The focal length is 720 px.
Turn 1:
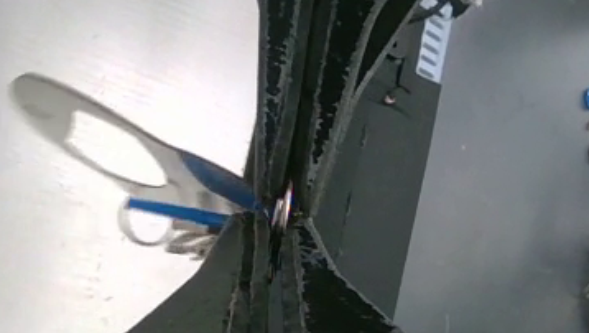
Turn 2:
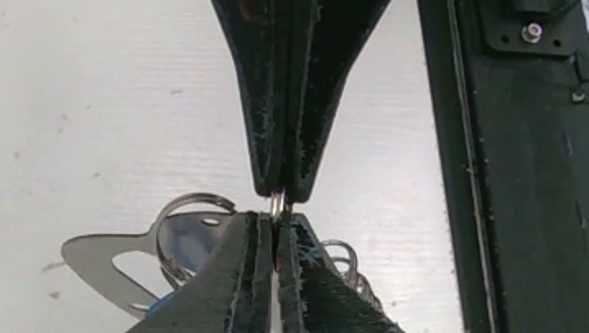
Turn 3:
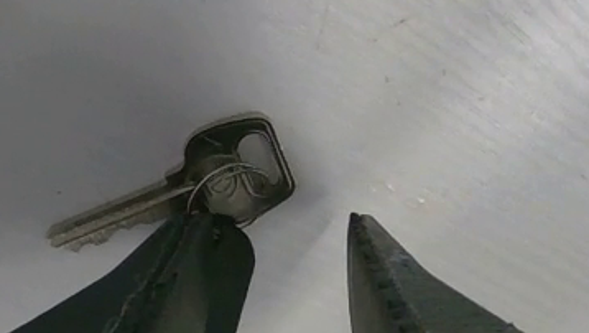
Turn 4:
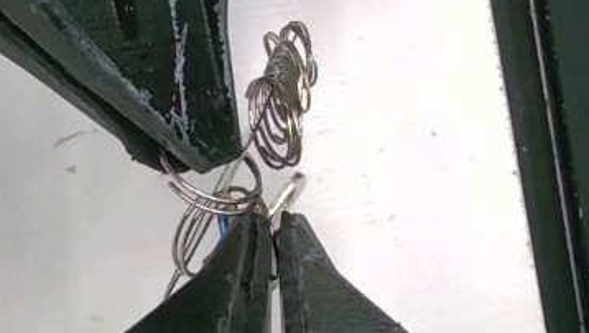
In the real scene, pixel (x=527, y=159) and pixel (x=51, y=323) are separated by 26.5 cm, point to point.
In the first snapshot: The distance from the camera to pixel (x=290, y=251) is 11.7 cm.
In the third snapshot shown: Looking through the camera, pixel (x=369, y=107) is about 15.2 cm away.
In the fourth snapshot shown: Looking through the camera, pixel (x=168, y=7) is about 14.0 cm away.
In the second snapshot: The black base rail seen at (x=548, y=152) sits 47.8 cm from the camera.
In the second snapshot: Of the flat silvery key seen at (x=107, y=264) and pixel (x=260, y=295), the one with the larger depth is the flat silvery key seen at (x=107, y=264).
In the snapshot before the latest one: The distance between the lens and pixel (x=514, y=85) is 15.7 cm.
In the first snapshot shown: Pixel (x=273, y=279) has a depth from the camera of 10.9 cm.
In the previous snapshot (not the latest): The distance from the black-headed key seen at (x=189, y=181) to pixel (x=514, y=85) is 7.4 cm.
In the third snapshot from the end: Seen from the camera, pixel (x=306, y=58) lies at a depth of 11.8 cm.
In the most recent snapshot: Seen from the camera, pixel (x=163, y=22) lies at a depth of 13.9 cm.
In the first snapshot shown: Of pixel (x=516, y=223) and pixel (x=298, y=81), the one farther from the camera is pixel (x=516, y=223).
